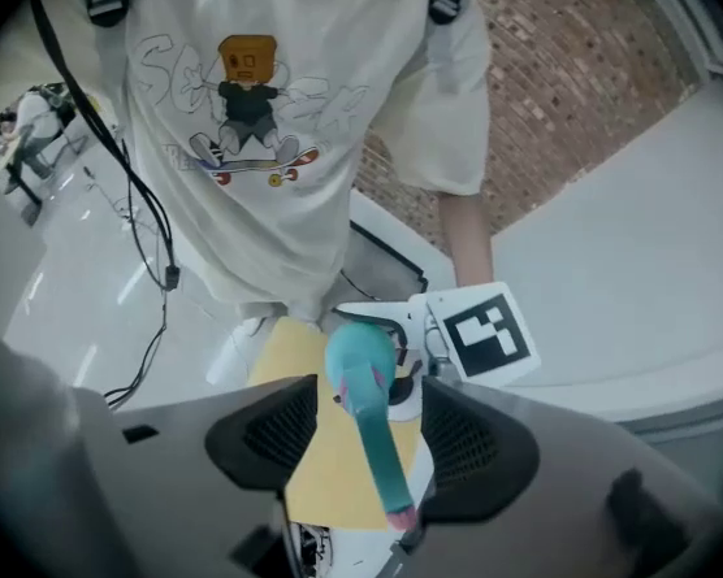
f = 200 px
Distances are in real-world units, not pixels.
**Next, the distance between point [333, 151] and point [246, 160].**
100 mm

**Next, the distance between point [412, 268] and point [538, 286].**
1190 mm

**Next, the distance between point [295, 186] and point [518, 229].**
1380 mm

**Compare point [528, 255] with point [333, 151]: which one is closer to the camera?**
point [333, 151]

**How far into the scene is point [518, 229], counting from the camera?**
1022 mm

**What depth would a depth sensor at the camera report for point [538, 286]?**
728 mm

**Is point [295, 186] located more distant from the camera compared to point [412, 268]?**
no

